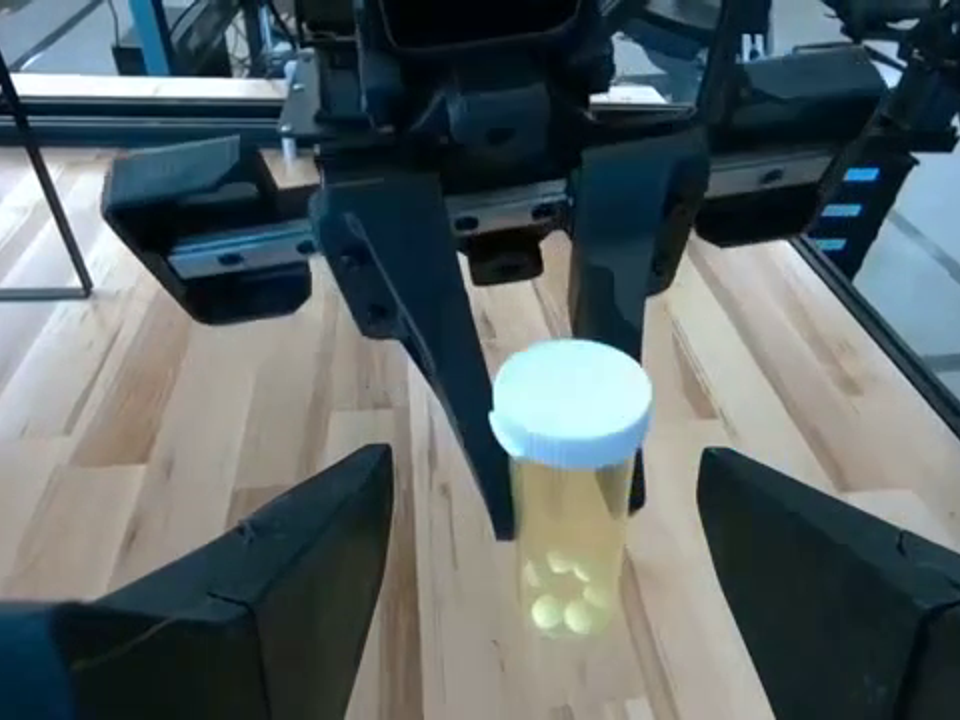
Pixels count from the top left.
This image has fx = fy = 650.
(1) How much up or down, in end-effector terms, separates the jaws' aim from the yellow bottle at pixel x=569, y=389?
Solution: 0.013 m up
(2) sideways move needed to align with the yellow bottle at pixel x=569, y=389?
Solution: 0.002 m to the right
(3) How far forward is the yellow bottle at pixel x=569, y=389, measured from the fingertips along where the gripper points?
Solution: 0.008 m
